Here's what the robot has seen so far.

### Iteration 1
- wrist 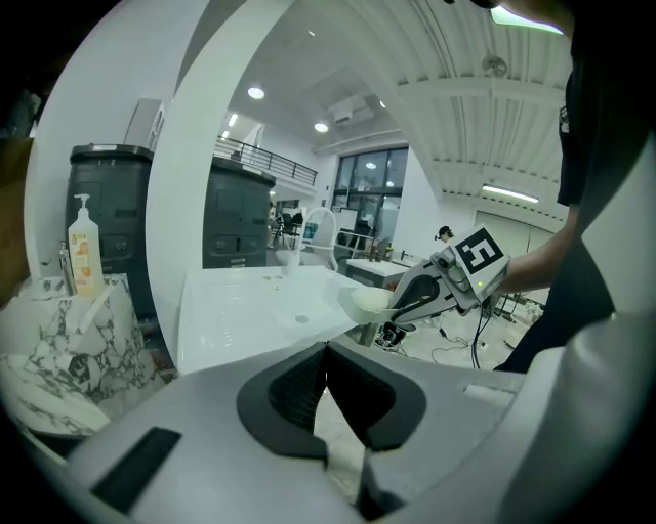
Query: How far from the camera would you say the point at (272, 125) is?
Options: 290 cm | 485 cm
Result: 485 cm
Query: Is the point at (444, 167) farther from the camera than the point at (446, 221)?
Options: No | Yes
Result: No
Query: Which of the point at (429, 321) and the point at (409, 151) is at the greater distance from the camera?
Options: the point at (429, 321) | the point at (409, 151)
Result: the point at (409, 151)
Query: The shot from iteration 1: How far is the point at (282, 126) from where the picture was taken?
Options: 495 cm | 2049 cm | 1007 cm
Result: 495 cm
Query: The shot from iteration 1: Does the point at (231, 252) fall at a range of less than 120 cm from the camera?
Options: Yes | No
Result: Yes

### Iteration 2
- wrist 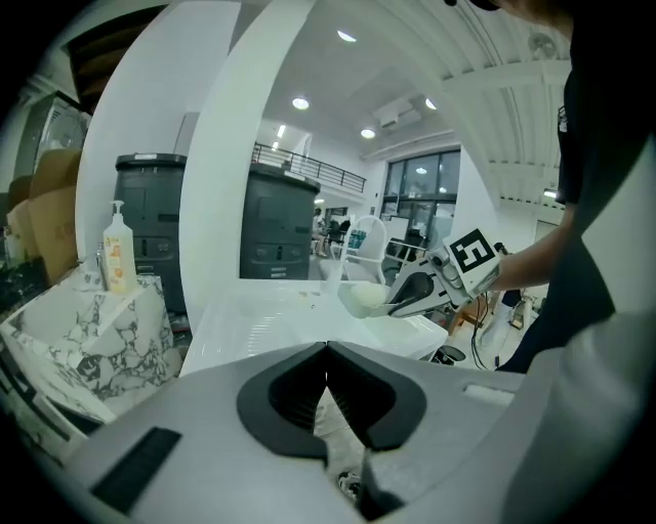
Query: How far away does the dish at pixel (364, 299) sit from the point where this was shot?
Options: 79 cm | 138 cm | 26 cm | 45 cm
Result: 26 cm
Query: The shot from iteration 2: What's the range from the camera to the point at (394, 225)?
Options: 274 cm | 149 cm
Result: 274 cm
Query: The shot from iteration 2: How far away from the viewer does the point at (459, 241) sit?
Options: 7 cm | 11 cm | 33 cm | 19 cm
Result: 19 cm
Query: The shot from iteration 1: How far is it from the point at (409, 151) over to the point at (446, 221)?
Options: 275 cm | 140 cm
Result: 275 cm
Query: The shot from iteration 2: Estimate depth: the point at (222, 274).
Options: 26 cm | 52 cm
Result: 52 cm
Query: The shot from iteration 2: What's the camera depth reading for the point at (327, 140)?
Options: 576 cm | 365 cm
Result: 576 cm
